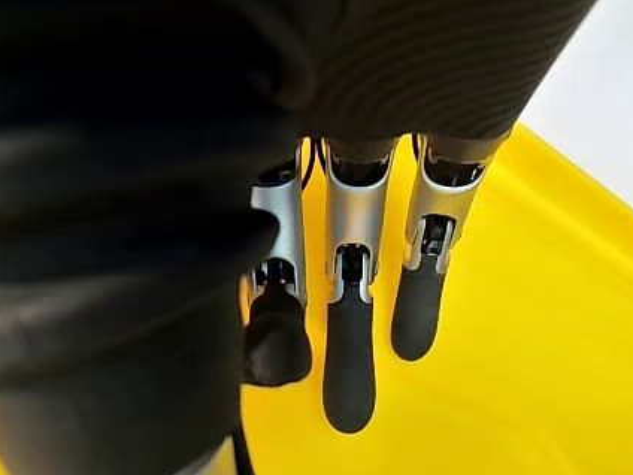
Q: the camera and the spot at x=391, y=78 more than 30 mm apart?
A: yep
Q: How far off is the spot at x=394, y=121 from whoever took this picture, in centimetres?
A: 7.9
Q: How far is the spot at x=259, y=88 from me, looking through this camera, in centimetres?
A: 5.4
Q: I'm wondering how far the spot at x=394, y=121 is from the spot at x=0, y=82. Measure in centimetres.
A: 5.6
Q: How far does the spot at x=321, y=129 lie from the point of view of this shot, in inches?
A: 3.1
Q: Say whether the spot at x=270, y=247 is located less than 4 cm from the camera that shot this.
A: nope
